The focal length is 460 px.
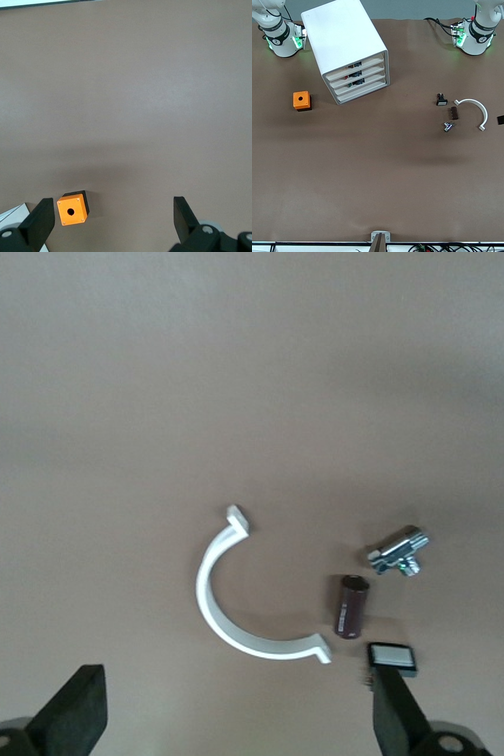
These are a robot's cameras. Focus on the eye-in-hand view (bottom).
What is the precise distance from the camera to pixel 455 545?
44.3 cm

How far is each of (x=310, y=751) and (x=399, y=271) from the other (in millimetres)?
542

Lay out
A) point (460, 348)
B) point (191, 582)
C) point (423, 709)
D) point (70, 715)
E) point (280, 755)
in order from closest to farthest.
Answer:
point (70, 715), point (460, 348), point (191, 582), point (423, 709), point (280, 755)

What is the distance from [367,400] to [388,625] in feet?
0.79

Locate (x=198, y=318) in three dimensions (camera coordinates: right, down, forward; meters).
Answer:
(-0.044, -0.156, 0.388)

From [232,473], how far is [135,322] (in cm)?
15.5

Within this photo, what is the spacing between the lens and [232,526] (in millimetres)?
448

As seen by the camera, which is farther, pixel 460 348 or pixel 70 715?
pixel 460 348

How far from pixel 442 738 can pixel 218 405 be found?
35.0 centimetres

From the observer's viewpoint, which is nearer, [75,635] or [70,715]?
[70,715]

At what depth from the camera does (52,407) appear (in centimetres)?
42.9

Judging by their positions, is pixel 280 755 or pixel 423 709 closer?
pixel 423 709

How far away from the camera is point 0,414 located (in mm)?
436

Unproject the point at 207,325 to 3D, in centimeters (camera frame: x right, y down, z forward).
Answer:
(-3.7, -15.0, 39.0)

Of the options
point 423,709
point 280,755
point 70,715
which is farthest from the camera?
point 280,755

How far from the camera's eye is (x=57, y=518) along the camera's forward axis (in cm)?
47.2

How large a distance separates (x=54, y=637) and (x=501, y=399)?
0.53 metres

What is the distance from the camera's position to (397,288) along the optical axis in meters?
0.37

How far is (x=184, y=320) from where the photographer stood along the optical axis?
390 mm

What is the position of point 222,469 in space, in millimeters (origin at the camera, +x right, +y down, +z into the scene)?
(-28, -32, 436)

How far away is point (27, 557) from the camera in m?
0.49

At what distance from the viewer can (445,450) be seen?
409mm

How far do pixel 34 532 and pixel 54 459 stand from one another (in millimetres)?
87
